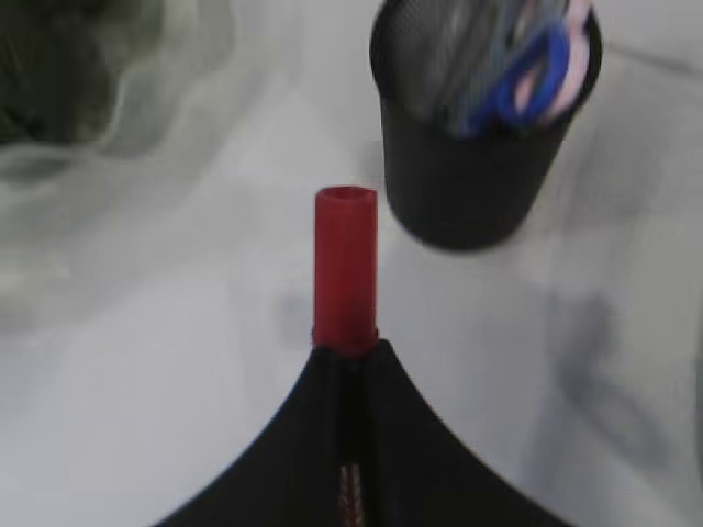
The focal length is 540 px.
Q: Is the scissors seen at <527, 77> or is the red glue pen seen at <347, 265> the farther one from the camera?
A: scissors
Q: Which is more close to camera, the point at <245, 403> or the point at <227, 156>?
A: point at <245, 403>
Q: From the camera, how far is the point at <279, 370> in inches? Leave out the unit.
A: 10.6
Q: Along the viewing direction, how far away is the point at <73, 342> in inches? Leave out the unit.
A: 11.2
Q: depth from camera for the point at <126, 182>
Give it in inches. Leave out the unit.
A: 12.4
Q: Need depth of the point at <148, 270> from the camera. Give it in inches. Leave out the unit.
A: 11.6
